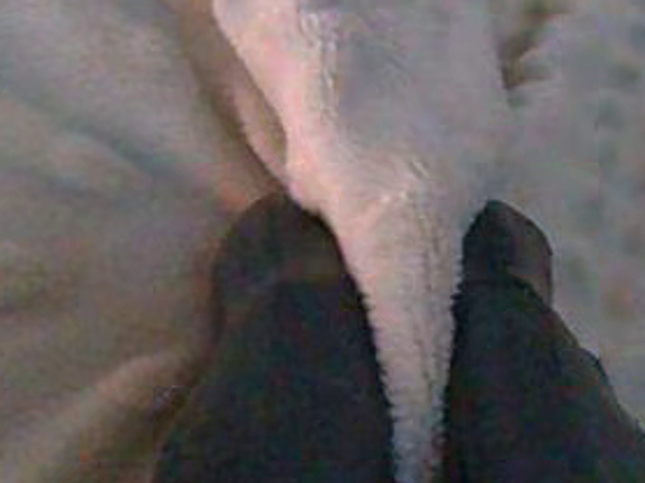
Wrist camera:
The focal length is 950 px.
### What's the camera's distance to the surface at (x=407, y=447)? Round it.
7 centimetres

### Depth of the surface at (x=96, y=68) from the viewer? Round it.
10 centimetres

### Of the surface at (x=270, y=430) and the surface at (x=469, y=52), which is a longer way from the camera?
the surface at (x=469, y=52)

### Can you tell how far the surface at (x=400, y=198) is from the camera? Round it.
7 centimetres

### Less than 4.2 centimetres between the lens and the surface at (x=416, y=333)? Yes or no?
no

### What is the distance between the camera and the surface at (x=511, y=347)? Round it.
7 centimetres

